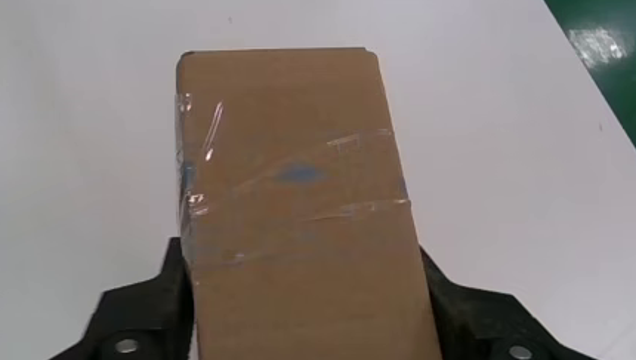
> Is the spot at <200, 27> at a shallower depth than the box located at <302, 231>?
No.
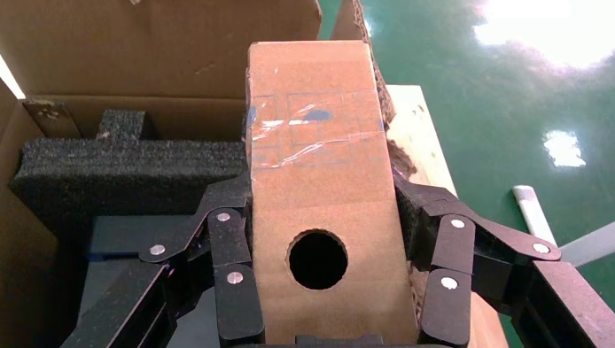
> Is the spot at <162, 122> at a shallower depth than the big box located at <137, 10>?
No.
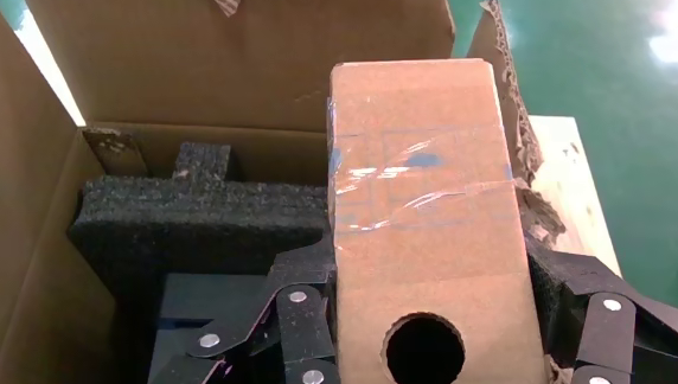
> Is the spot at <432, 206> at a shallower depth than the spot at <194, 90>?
Yes.
